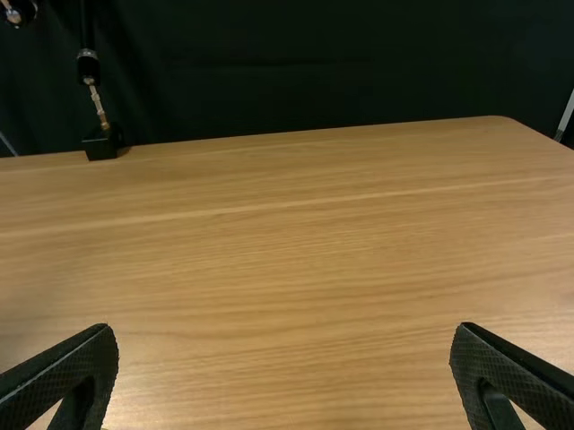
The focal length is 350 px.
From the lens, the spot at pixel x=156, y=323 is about 11.2 inches away.
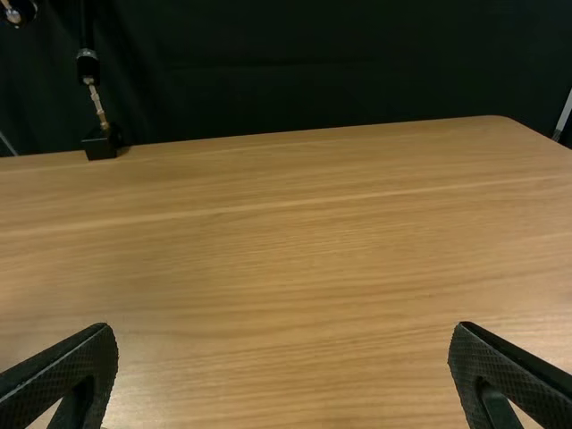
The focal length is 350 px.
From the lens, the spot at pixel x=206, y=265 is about 13.4 inches away.
